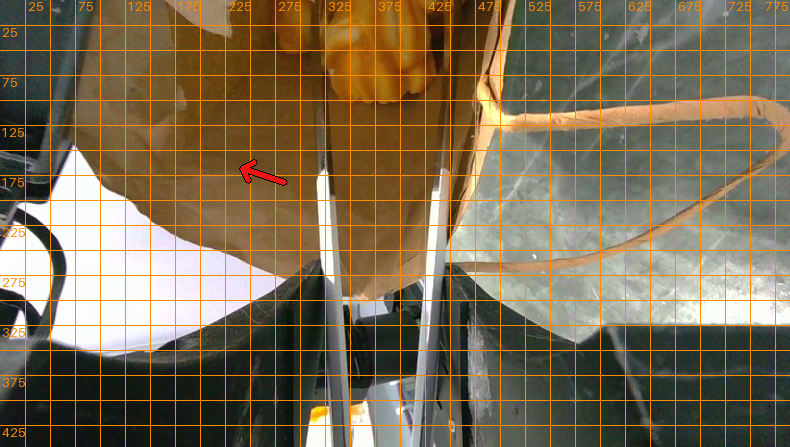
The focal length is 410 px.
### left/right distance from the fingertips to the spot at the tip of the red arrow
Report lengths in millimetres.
77 millimetres to the left.

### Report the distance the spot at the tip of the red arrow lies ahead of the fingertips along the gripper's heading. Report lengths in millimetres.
About 72 millimetres.

